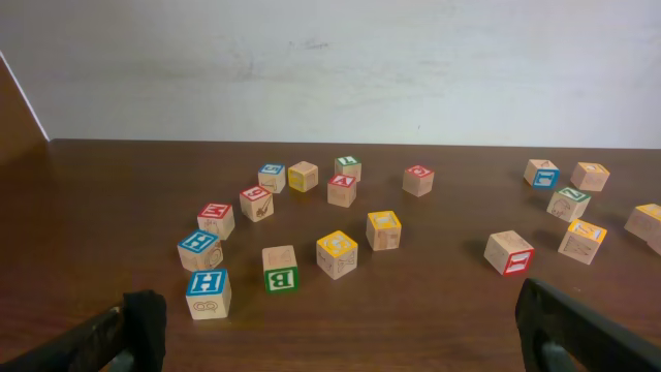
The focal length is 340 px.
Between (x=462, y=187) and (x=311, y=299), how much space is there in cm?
29.3

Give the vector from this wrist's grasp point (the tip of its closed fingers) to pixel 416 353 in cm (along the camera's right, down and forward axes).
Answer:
(6.8, 9.8, 16.8)

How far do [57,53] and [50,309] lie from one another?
18.91 inches

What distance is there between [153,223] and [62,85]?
1.286 feet

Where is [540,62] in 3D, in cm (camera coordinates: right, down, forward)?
(34.3, -20.3, 54.3)

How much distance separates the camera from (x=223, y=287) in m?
0.28

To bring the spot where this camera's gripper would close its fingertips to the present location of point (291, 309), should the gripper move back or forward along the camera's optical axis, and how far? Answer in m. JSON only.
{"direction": "forward", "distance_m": 0.204}

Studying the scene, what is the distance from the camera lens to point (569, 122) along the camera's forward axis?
1.936ft

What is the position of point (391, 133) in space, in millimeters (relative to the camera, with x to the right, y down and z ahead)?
(111, -96, 612)

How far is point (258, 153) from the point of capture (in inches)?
22.96

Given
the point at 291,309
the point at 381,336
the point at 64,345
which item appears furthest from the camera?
the point at 291,309

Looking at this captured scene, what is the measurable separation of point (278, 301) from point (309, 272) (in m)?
0.04

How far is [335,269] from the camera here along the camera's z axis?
32.3cm

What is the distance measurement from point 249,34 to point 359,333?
475mm

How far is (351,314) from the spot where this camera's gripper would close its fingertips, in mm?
216

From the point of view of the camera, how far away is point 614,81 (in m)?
0.55

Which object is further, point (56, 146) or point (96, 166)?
point (56, 146)

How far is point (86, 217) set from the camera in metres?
0.42

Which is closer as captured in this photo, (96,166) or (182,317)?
(182,317)

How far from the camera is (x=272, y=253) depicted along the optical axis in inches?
12.50

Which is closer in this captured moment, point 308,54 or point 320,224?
point 320,224

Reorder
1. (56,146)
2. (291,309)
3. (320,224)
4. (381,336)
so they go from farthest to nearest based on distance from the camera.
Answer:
1. (56,146)
2. (320,224)
3. (291,309)
4. (381,336)

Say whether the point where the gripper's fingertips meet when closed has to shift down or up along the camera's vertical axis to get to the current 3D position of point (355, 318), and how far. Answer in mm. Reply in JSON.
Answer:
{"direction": "down", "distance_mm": 81}

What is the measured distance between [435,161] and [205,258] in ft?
1.29

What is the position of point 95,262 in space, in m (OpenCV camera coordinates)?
(-0.247, 0.080, 0.348)

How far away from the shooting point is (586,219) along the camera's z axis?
42.0 cm

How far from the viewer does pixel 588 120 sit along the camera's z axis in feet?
1.93
